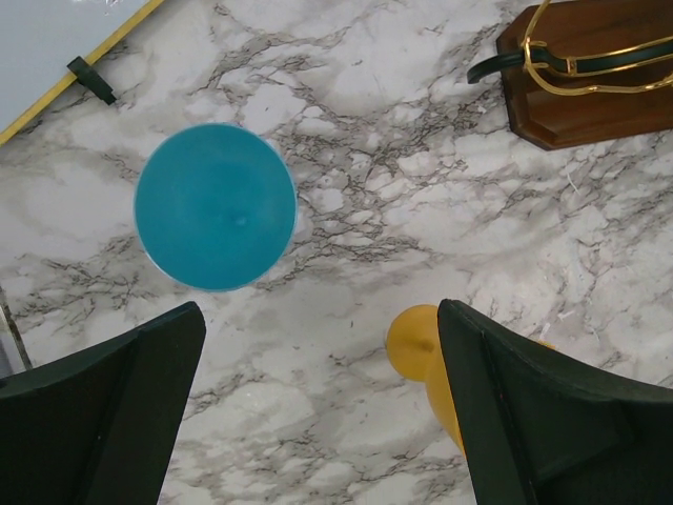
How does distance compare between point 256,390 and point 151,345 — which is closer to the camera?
point 151,345

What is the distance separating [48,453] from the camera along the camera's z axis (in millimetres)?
69

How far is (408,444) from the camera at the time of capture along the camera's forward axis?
0.401 meters

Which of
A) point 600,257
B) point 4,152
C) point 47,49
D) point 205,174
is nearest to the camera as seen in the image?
point 205,174

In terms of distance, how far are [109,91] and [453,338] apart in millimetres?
337

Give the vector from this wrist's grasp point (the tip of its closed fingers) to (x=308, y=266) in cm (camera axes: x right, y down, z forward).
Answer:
(-2.2, -1.1, 23.2)

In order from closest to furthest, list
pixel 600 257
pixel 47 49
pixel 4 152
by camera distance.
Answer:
1. pixel 47 49
2. pixel 4 152
3. pixel 600 257

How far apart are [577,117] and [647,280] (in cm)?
18.8

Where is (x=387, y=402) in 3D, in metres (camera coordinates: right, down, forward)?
(0.045, 0.139, 0.396)

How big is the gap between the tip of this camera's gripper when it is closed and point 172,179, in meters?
0.131

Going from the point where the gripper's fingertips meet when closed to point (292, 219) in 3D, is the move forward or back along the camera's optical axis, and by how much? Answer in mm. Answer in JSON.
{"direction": "forward", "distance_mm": 64}

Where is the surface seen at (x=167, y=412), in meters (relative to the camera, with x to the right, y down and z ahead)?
(-0.049, 0.044, 0.117)

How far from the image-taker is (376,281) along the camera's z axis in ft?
1.280

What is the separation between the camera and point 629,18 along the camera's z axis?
1.307 ft

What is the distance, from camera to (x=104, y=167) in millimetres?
353

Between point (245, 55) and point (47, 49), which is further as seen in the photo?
point (245, 55)

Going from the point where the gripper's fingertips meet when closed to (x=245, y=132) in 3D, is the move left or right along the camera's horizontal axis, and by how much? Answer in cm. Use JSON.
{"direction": "left", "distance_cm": 4.1}

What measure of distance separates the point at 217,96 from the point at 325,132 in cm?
10.1

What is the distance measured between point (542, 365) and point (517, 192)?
35.9cm

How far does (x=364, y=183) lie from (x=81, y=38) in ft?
0.831

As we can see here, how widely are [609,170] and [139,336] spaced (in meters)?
0.468

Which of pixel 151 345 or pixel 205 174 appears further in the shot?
pixel 205 174

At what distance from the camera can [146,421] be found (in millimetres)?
104

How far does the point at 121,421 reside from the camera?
0.092m

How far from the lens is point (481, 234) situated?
403 millimetres

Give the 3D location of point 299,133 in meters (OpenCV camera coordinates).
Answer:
(-0.037, -0.114, 0.375)

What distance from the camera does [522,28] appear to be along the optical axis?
390 mm
